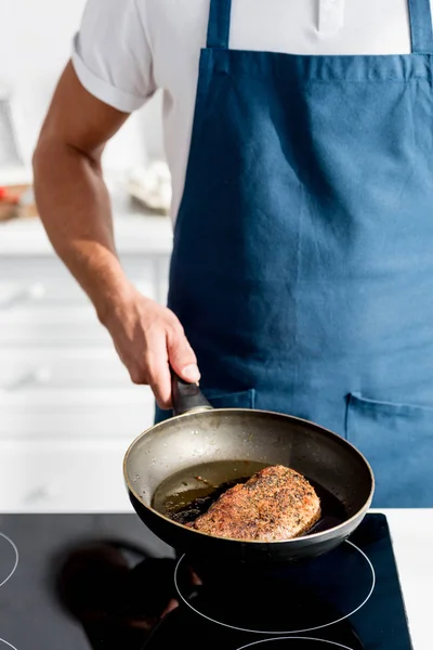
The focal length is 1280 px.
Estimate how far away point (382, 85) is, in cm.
149.8
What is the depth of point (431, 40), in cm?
150.0
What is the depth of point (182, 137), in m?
1.592
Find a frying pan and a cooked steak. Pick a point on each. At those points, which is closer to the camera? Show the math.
Frying pan: at (251, 445), depth ~ 140.6 cm
Cooked steak: at (263, 507), depth ~ 127.6 cm
Comparison: 127.6 < 140.6
Closer: cooked steak
